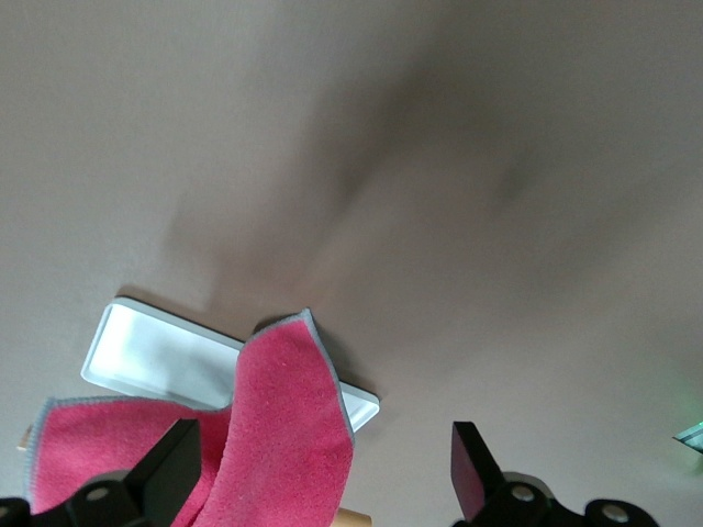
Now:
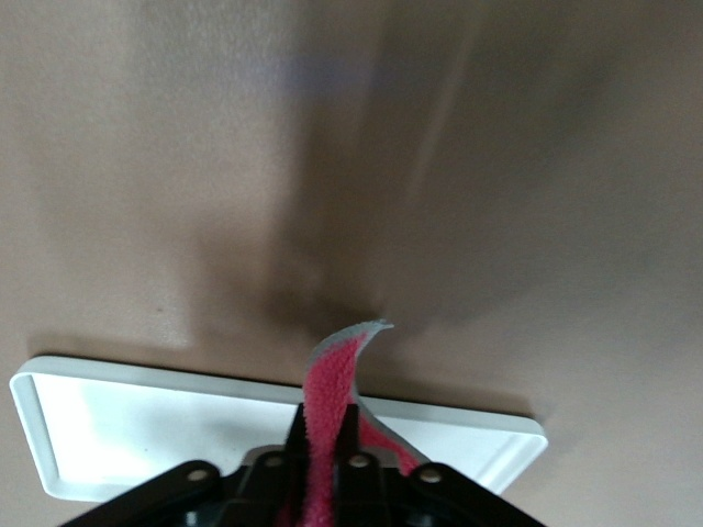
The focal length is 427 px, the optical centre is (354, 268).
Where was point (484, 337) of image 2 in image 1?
[357, 344]
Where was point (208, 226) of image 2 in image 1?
[239, 260]
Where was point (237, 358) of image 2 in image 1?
[227, 323]
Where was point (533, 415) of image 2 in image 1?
[376, 394]
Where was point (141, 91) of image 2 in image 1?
[234, 204]
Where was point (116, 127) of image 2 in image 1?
[217, 213]
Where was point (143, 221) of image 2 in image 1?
[210, 250]
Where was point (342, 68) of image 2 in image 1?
[319, 219]
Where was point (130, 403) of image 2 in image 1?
[157, 333]
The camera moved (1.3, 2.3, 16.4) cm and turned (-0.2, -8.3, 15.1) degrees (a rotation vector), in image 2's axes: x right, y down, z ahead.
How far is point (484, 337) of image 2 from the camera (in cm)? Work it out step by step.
In image 1: (357, 344)
Lens distortion: small
Corrected for the turn = (357, 344) rotated by (0.2, 8.3, -15.1) degrees = (439, 332)
Disparity in x = 439 - 484 = -45 px
Pixels from centre = 439 - 354 = 85 px
Depth = (focal length * move right - pixels from centre * move ahead) / disparity = (427 * 1.3 - 85 * 16.4) / (-45) = (555.1 - 1394) / (-45) = -838.9 / (-45) = 18.6 cm
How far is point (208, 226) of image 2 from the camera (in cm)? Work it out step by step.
In image 1: (239, 260)
Lens distortion: small
Corrected for the turn = (239, 260) rotated by (0.2, 8.3, -15.1) degrees = (304, 280)
Disparity in x = 304 - 208 = 96 px
Pixels from centre = 304 - 354 = -50 px
Depth = (focal length * move right - pixels from centre * move ahead) / disparity = (427 * 1.3 - (-50) * 16.4) / 96 = (555.1 - (-820)) / 96 = 1375.1 / 96 = 14.3 cm
